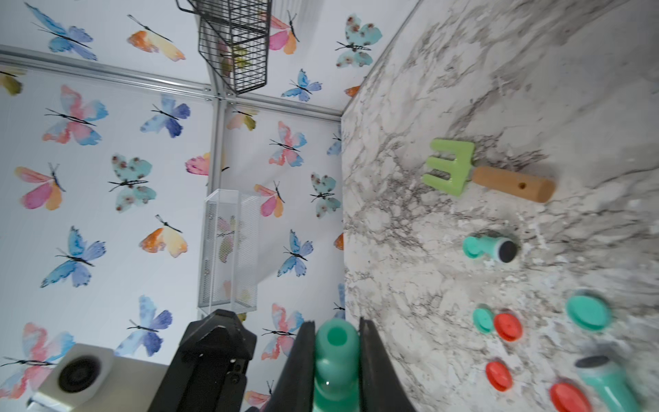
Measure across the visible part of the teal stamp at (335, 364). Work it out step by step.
Physical size ≈ 1.4 cm
Opposite edges: (315, 364), (358, 364)
Size in the image = 358 - 315 = 43 px
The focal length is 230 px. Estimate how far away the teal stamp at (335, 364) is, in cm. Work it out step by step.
Depth = focal length · physical size / size in the image = 230 · 1.4 / 43 = 7.5 cm
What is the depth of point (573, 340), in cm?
20.9
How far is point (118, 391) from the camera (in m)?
0.164
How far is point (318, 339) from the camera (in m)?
0.080
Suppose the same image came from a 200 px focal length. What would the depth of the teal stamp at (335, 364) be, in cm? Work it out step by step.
Depth = focal length · physical size / size in the image = 200 · 1.4 / 43 = 6.5 cm
